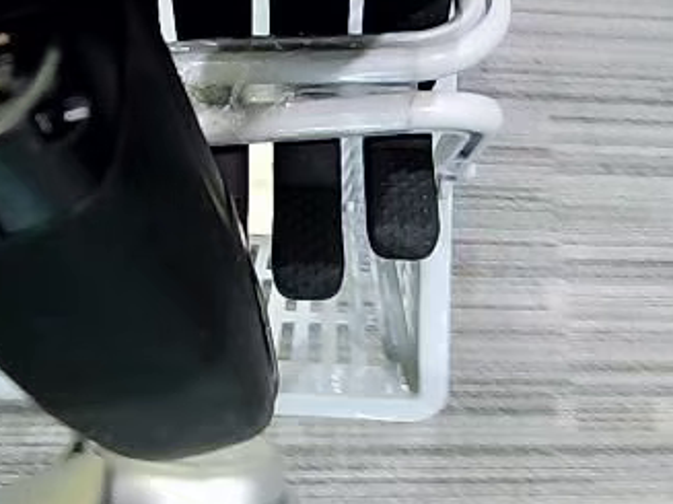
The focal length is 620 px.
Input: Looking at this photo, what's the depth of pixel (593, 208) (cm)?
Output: ~70.0 cm
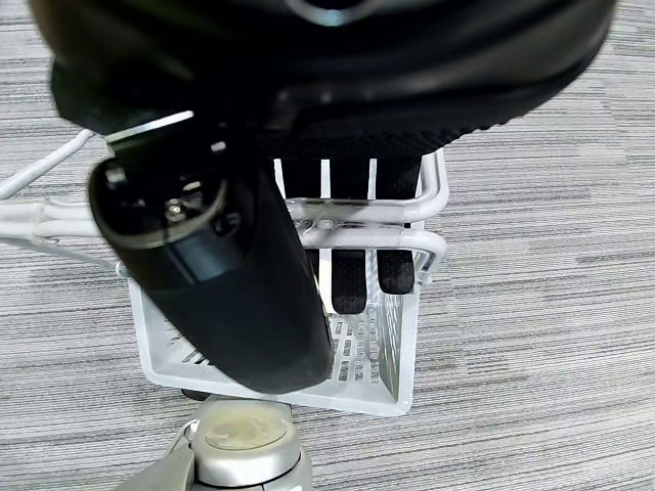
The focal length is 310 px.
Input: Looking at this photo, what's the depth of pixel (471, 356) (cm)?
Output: ~59.9 cm
